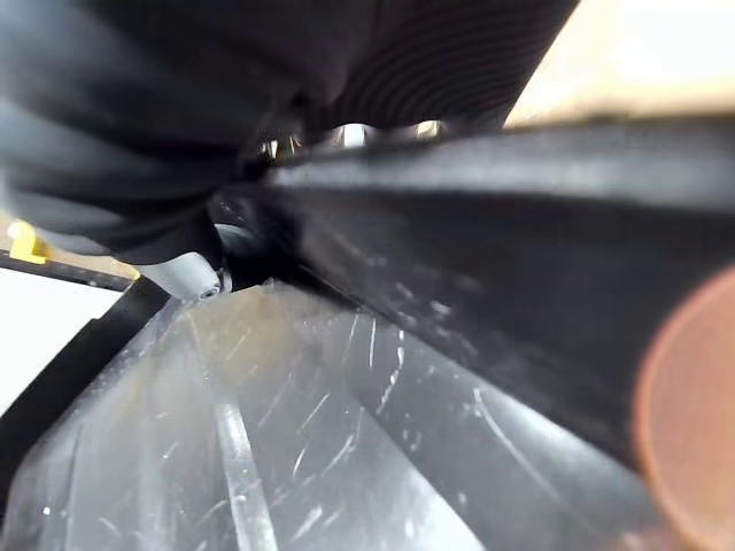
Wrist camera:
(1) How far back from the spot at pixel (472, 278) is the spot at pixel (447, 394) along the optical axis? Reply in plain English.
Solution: 2.1 centimetres.
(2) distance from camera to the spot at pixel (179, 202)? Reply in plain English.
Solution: Roughly 6.8 centimetres from the viewpoint.
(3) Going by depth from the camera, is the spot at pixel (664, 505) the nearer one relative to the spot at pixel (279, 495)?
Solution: yes
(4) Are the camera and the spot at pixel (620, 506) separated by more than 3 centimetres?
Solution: yes
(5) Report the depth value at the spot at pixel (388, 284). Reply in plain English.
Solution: That's 8.8 centimetres.
